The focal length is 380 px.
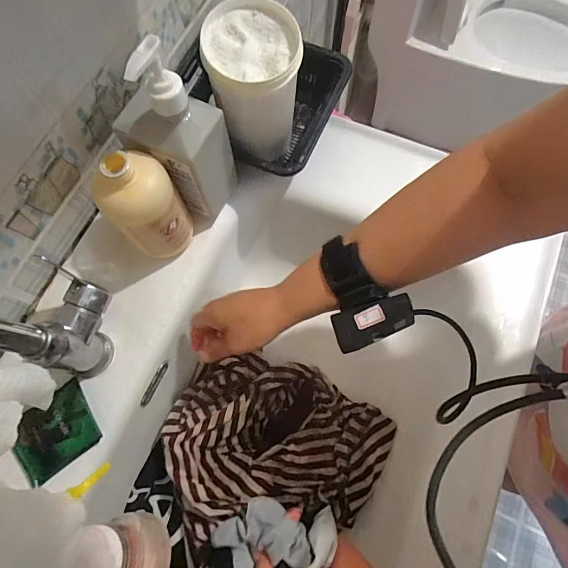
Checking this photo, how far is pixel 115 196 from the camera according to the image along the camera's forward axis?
0.335 metres

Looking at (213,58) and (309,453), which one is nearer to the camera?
(213,58)

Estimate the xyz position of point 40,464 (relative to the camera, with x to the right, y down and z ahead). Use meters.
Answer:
(-0.237, 0.176, 0.379)

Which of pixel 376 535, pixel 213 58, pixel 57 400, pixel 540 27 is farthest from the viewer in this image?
pixel 540 27

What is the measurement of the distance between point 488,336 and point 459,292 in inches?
2.25

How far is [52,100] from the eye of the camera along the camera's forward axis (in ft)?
1.077

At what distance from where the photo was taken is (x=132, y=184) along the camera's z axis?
335 mm

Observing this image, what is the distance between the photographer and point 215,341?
1.310ft

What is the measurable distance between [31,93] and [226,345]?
0.890ft

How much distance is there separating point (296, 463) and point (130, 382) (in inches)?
8.45

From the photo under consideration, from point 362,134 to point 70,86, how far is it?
0.330 metres

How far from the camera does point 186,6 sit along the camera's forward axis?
434 mm

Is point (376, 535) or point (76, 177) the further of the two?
point (376, 535)

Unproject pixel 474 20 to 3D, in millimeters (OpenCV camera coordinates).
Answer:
(561, -773, 1108)

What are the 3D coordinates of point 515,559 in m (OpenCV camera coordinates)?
(0.615, 0.732, 1.026)

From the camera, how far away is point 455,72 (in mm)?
1036

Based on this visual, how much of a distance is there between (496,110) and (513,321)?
999 millimetres

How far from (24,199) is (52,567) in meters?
0.308

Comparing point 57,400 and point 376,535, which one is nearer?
point 57,400

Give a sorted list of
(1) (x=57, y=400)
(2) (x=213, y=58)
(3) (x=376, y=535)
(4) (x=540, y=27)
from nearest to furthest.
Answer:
(2) (x=213, y=58)
(1) (x=57, y=400)
(3) (x=376, y=535)
(4) (x=540, y=27)

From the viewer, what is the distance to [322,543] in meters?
0.310

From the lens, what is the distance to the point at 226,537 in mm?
314

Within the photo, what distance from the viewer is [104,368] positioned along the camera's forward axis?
417 mm
